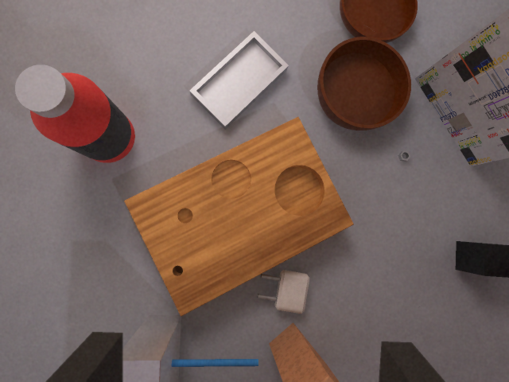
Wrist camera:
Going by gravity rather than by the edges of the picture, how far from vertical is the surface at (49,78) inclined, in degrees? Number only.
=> 90
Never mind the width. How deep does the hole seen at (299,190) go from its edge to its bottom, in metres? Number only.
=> 0.014
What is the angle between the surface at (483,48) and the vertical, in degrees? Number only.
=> 0
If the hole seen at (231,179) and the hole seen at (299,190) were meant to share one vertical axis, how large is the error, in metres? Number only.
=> 0.063
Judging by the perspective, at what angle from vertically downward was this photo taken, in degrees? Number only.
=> 7
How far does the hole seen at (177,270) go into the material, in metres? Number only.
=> 0.017
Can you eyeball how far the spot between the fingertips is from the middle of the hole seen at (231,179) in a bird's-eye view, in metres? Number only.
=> 0.087
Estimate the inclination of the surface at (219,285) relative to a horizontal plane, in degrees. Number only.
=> 0
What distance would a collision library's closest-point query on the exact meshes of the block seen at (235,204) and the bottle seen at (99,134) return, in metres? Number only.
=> 0.043
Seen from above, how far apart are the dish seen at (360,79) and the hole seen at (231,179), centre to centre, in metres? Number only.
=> 0.161
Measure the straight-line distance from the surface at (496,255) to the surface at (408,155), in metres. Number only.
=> 0.122
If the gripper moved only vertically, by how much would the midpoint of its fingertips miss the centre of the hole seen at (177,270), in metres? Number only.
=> 0.050
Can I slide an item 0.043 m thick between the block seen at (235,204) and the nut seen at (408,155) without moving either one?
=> Yes.
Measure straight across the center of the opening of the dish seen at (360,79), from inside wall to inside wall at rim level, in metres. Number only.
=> 0.085
